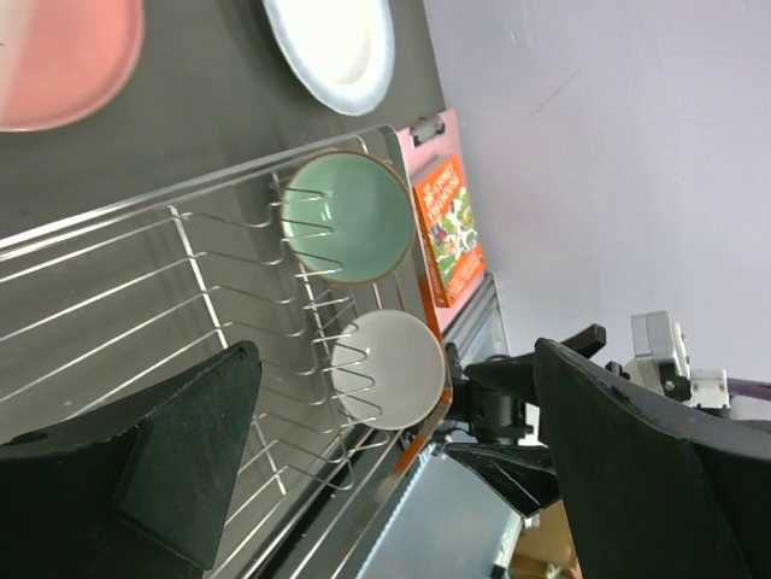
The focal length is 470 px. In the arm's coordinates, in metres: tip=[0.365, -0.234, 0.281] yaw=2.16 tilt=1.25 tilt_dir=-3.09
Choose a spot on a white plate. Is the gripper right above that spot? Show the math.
White plate: pixel (389, 346)
Spot straight below the gripper: (53, 341)
Error right in the picture ≈ 0.257 m
Error up in the picture ≈ -0.009 m
Picture right, in the arm's axes = (cos(yaw), sin(yaw)) = (cos(2.16), sin(2.16)) = (-0.556, 0.831)
Picture up, in the arm's axes = (-sin(yaw), cos(yaw)) = (-0.831, -0.556)
Move = error right × picture right + error up × picture up = 0.257 × (-0.556, 0.831) + (-0.009) × (-0.831, -0.556) = (-0.135, 0.219) m
New position = tip + move = (0.365, -0.234) + (-0.135, 0.219) = (0.230, -0.015) m
Length of the move = √((-0.135)² + 0.219²) = 0.257 m
Lined up (within 0.02 m)? 0.257 ≥ 0.02, so no
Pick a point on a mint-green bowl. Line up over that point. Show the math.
Mint-green bowl: pixel (346, 208)
Spot straight below the gripper: (53, 341)
Error right in the picture ≈ 0.189 m
Error up in the picture ≈ 0.113 m
Picture right, in the arm's axes = (cos(yaw), sin(yaw)) = (cos(2.16), sin(2.16)) = (-0.556, 0.831)
Picture up, in the arm's axes = (-sin(yaw), cos(yaw)) = (-0.831, -0.556)
Move = error right × picture right + error up × picture up = 0.189 × (-0.556, 0.831) + 0.113 × (-0.831, -0.556) = (-0.199, 0.094) m
New position = tip + move = (0.365, -0.234) + (-0.199, 0.094) = (0.166, -0.140) m
Length of the move = √((-0.199)² + 0.094²) = 0.220 m
Lined up to begin with (within 0.02 m)? 0.220 ≥ 0.02, so no
